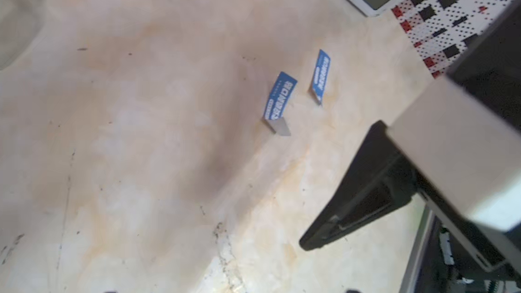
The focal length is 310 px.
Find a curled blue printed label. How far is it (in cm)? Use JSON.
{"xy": [321, 71], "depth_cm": 37.9}
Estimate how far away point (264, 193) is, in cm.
28.1
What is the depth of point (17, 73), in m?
0.203
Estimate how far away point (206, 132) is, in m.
0.267
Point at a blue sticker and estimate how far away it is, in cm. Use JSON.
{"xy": [281, 91], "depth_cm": 32.4}
